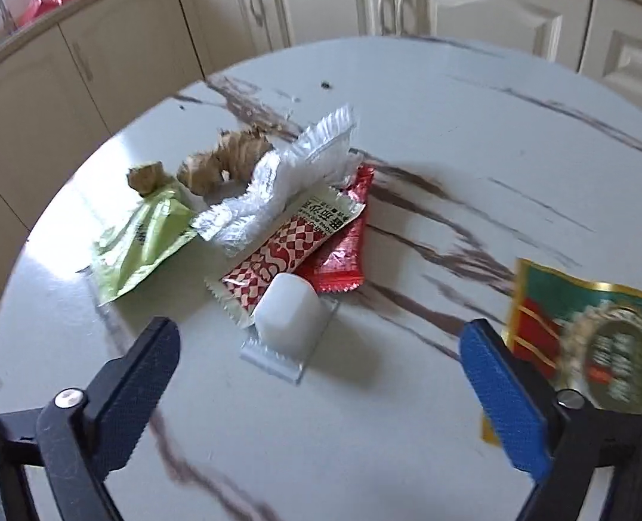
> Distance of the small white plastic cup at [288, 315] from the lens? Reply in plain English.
The distance between the lens and the small white plastic cup at [288, 315] is 0.149 m.
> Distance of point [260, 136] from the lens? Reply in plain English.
The distance between the lens and point [260, 136] is 0.222 m.
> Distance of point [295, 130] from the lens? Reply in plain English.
The distance between the lens and point [295, 130] is 0.256 m.
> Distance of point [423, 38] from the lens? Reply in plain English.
The distance between the lens and point [423, 38] is 0.333 m.
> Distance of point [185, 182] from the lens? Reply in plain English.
The distance between the lens and point [185, 182] is 0.219 m.
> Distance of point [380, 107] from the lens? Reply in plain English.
The distance between the lens and point [380, 107] is 0.262 m.
